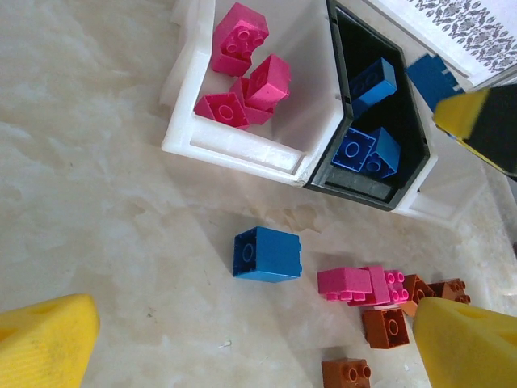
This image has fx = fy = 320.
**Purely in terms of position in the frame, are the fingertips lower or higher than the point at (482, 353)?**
higher

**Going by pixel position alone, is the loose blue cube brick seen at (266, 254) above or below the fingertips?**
above

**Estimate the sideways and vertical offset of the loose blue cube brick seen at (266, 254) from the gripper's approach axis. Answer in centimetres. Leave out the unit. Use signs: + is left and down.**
[-0.8, 5.9]

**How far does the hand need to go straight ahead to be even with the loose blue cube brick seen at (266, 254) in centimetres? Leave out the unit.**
11.0

